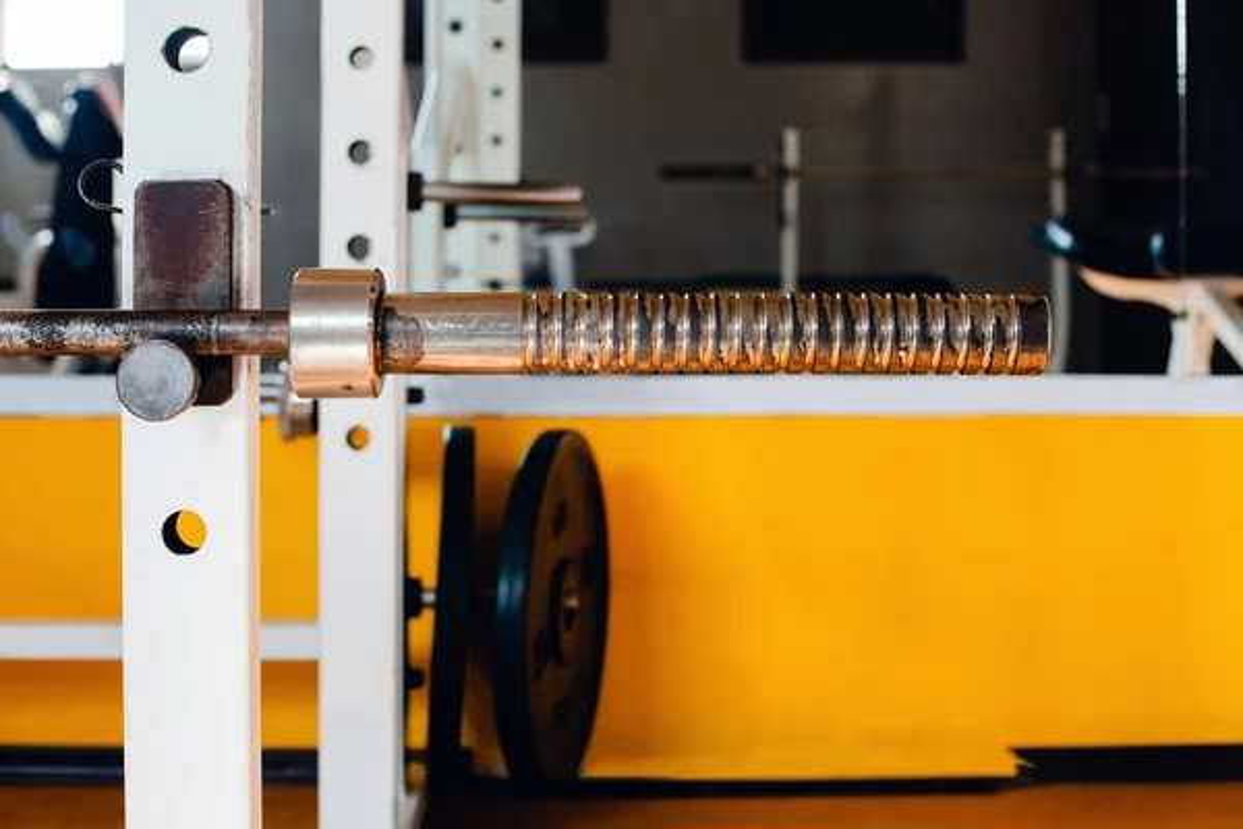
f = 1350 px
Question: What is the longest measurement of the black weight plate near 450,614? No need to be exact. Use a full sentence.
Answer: From one end to the other, the black weight plate near 450,614 is roughly 0.4 m.

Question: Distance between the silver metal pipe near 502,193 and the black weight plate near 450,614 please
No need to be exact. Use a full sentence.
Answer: As the crow flies, the silver metal pipe near 502,193 to the black weight plate near 450,614 is 0.4 m.

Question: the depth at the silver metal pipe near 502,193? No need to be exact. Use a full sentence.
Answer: The depth of the silver metal pipe near 502,193 is 1.3 m.

